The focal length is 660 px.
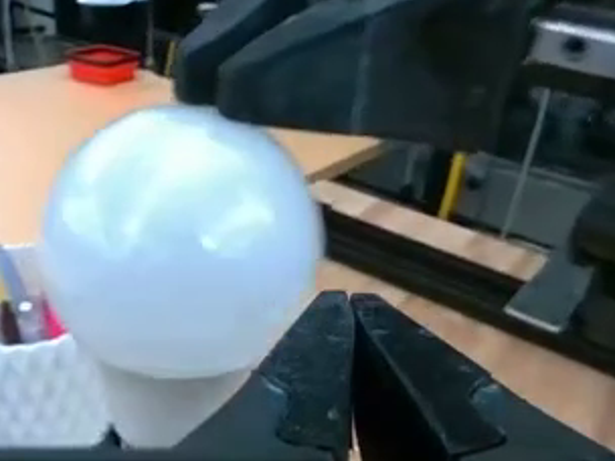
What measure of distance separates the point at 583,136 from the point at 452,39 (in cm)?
5.1

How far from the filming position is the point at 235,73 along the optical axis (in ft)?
0.419

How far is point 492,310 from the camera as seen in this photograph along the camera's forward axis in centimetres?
64.3

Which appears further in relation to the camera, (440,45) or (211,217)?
(440,45)

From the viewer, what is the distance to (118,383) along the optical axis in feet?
0.453

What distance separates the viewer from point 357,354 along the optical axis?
87mm

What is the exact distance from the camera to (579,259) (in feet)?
1.899

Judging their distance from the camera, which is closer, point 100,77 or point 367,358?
point 367,358

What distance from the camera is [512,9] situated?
156 mm

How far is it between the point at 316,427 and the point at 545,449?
2.0 cm

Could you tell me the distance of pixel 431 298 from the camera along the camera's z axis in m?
0.675

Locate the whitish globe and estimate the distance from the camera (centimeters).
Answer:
[181,241], 11.8 centimeters

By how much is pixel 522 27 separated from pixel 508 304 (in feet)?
1.697

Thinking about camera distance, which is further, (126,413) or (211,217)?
(126,413)

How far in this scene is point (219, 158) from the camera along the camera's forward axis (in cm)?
12.3

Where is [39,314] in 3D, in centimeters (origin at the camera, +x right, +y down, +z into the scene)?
(-15.7, 4.9, 37.6)

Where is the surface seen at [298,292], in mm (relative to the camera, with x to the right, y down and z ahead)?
(-2, 12, 127)

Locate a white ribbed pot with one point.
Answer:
(5, 350)

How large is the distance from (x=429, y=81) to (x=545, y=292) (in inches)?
21.83
